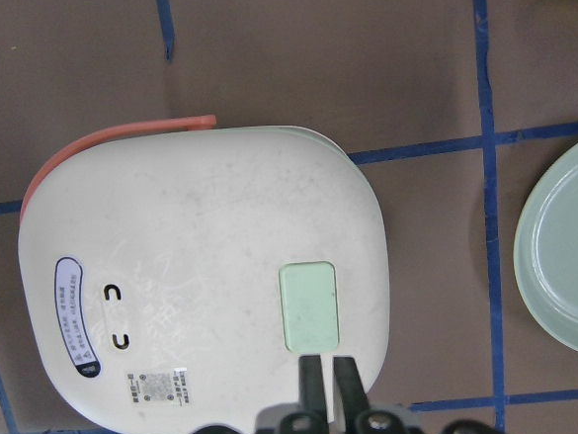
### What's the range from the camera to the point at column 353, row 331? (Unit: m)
0.218

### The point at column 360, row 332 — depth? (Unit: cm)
21.9

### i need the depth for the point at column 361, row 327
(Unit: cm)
21.9

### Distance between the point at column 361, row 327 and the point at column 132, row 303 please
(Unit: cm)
11.0

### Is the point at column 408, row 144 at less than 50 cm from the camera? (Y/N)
Y

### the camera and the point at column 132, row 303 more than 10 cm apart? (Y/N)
Y

